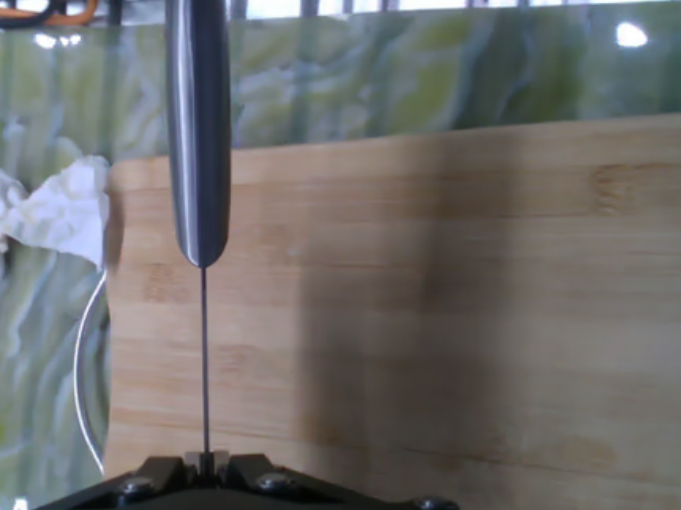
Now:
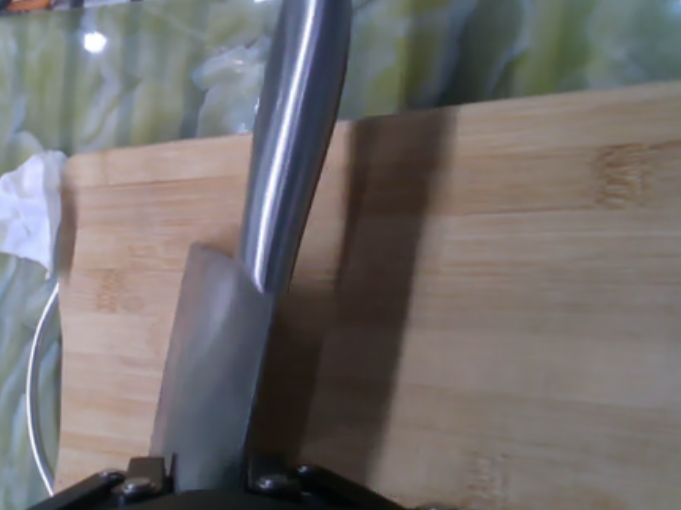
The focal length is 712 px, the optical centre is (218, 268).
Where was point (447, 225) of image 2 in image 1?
[468, 227]
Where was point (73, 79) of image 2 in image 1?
[112, 91]
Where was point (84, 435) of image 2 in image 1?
[134, 410]
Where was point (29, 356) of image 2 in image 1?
[74, 340]
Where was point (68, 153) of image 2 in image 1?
[110, 159]
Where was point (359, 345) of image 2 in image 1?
[391, 327]
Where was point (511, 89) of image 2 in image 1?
[515, 116]
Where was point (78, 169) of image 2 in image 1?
[125, 174]
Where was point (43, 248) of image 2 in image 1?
[92, 244]
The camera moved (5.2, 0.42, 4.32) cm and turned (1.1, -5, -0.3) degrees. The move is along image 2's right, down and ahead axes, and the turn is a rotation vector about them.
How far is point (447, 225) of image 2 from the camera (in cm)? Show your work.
In image 1: (468, 227)
Lens distortion: small
Corrected for the turn = (468, 227) rotated by (-1.1, 5, 0.3) degrees = (540, 241)
Parallax in x = 540 - 447 = 93 px
Pixels from centre = 540 - 218 = 322 px
Depth = (focal length * move right - pixels from centre * move ahead) / parallax = (712 * 5.2 - 322 * 4.32) / 93 = (3702.4 - 1391.04) / 93 = 2311.36 / 93 = 24.9 cm
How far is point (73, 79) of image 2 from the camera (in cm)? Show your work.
In image 1: (112, 91)
Lens distortion: small
Corrected for the turn = (112, 91) rotated by (-1.1, 5, 0.3) degrees = (176, 107)
Parallax in x = 176 - 73 = 103 px
Pixels from centre = 176 - 218 = -42 px
Depth = (focal length * move right - pixels from centre * move ahead) / parallax = (712 * 5.2 - (-42) * 4.32) / 103 = (3702.4 - (-181.44)) / 103 = 3883.84 / 103 = 37.7 cm
